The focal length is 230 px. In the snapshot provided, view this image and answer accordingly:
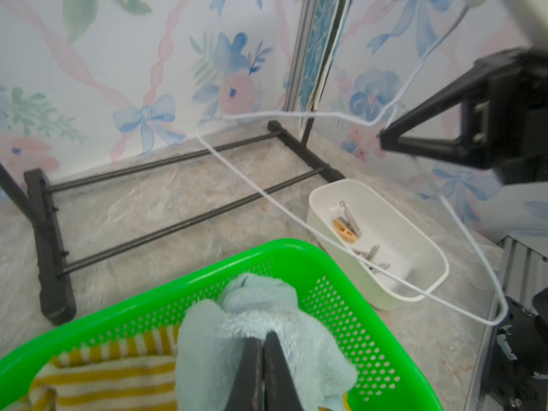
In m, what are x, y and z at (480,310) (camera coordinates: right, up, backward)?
(0.372, -0.177, -0.422)

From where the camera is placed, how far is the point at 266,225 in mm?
465

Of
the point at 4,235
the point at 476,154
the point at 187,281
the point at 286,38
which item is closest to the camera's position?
the point at 476,154

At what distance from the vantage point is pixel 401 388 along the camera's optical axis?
0.792ft

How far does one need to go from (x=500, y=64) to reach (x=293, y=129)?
0.632 meters

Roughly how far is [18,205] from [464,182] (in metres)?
0.889

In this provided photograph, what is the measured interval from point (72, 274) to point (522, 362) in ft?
2.262

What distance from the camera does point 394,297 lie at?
1.095 ft

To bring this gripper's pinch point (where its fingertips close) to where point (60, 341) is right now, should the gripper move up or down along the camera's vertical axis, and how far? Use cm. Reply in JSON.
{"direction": "down", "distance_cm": 6.4}

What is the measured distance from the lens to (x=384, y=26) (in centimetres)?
59.8

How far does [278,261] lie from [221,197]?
22.7 cm

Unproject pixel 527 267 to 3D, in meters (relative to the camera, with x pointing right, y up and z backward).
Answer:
(0.557, -0.127, -0.518)

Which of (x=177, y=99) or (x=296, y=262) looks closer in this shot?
(x=296, y=262)

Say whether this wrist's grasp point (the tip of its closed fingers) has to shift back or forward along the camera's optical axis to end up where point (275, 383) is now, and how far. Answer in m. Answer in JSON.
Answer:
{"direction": "back", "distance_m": 0.029}

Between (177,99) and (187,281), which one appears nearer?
(187,281)

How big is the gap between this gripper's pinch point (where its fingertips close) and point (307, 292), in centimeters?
25.8

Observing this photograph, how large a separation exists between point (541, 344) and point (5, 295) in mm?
750

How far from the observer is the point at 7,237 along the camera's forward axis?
0.354 metres

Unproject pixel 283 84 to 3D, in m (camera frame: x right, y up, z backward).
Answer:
(0.030, 0.391, -0.802)

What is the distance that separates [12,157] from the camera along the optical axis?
40.5 cm

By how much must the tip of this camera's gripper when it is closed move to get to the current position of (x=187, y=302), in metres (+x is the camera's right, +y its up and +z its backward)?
(-0.098, -0.053, -0.168)

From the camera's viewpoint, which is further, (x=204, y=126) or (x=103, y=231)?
(x=204, y=126)

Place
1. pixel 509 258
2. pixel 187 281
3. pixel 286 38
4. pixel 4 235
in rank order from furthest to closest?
pixel 286 38 → pixel 509 258 → pixel 4 235 → pixel 187 281

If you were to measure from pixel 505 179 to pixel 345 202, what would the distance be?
0.358 meters

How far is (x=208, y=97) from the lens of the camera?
0.627 m

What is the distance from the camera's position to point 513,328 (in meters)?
0.375

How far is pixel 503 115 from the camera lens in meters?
0.161
